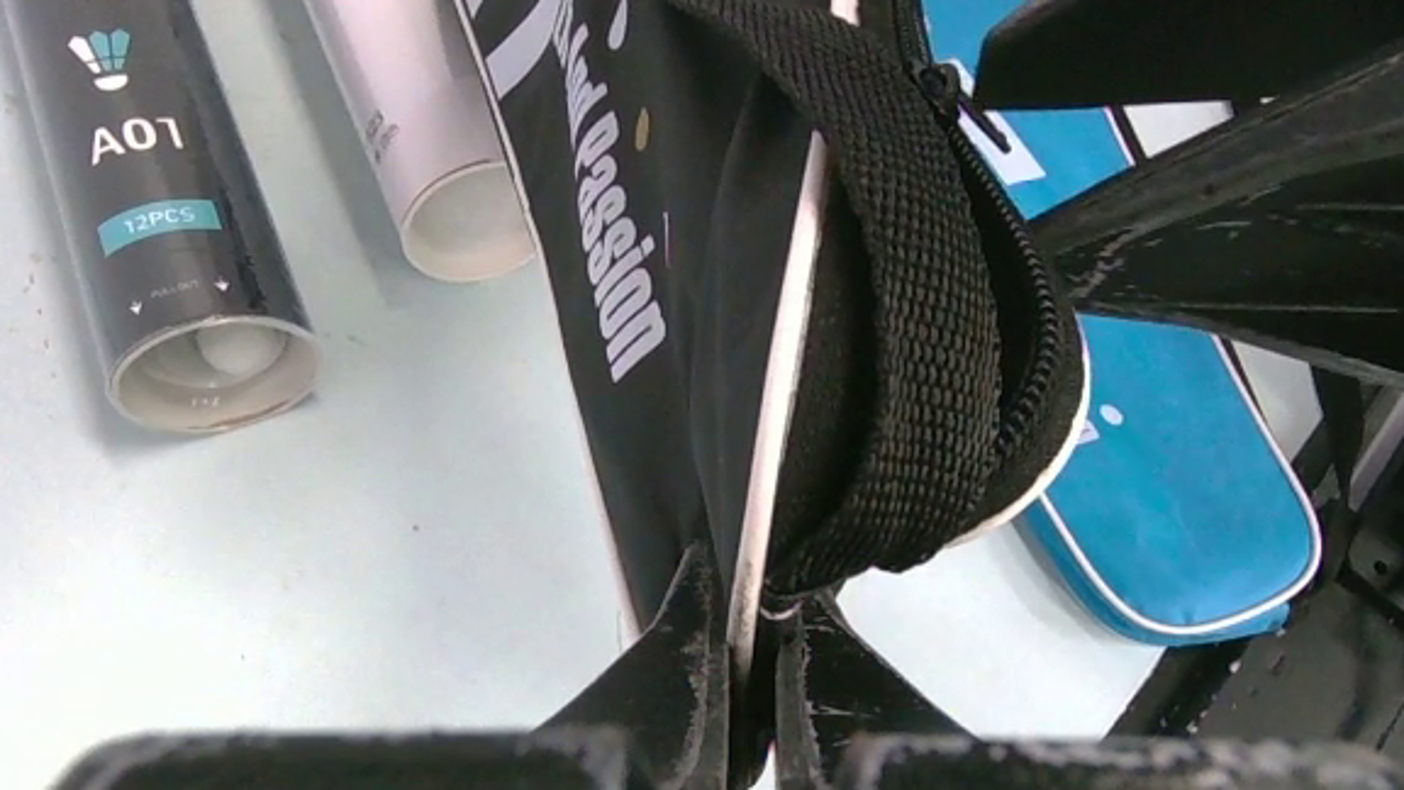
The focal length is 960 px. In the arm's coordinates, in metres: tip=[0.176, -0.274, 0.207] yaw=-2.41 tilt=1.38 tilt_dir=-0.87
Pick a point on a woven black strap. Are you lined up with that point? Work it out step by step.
Woven black strap: pixel (934, 442)
Going straight down, the gripper lands at: (759, 574)
Gap right in the picture ~ 0.014 m
Gap up in the picture ~ -0.001 m
Picture right, in the arm's axes = (cos(yaw), sin(yaw)) = (cos(-2.41), sin(-2.41)) = (-0.744, -0.668)
Picture up, in the arm's axes = (-sin(yaw), cos(yaw)) = (0.668, -0.744)
Move = gap right * picture right + gap up * picture up = 0.014 * (-0.744, -0.668) + (-0.001) * (0.668, -0.744) = (-0.011, -0.009) m
Target = tip + move = (0.176, -0.274) + (-0.011, -0.009) = (0.165, -0.283) m
Distance to move = sqrt((-0.011)**2 + (-0.009)**2) = 0.014 m
Lined up (within 0.02 m)? 0.014 < 0.02, so yes
